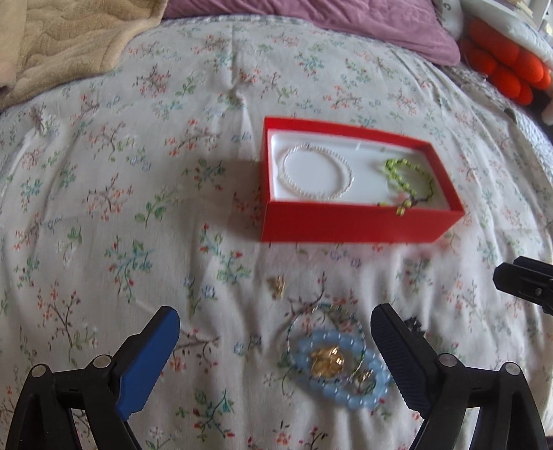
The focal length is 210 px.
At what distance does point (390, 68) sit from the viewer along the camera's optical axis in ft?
1.149

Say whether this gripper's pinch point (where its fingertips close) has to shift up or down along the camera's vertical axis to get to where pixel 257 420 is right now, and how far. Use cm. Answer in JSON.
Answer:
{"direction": "down", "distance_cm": 9.5}

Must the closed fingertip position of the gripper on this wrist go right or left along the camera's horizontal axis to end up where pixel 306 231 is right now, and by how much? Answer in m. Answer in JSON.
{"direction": "right", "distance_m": 0.023}

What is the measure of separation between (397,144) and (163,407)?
0.311 m

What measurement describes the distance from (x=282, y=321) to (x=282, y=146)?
0.470 ft

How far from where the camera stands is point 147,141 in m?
0.237

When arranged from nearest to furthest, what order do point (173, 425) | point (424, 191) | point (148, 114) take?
1. point (173, 425)
2. point (424, 191)
3. point (148, 114)

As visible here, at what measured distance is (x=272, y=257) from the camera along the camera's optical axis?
0.204m

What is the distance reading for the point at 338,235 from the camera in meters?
0.204

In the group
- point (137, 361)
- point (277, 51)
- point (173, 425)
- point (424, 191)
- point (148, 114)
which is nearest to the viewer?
point (137, 361)

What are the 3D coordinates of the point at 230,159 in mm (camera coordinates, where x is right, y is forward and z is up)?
(-46, 244, 74)

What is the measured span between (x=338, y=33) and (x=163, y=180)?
541 mm

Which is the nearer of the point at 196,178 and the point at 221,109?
the point at 196,178

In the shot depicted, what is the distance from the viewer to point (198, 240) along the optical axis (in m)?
0.193

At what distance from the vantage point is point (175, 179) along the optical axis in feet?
0.718

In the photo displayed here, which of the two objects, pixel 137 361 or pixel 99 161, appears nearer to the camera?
pixel 137 361

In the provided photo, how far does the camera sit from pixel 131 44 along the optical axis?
0.297 metres

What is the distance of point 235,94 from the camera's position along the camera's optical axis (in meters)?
0.290

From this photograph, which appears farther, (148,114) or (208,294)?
(148,114)

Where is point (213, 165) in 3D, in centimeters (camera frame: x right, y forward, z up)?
(-6.2, 23.6, 6.5)

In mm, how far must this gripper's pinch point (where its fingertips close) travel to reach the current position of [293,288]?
63

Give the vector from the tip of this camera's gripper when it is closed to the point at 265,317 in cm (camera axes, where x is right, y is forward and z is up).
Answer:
(-0.8, 4.9, -2.7)

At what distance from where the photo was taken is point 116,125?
245 millimetres

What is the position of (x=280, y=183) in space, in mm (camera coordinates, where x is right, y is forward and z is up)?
(3, 192, 37)

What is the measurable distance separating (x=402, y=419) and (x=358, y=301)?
113mm

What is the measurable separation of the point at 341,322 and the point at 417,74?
47.0 cm

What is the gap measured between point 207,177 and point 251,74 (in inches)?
7.03
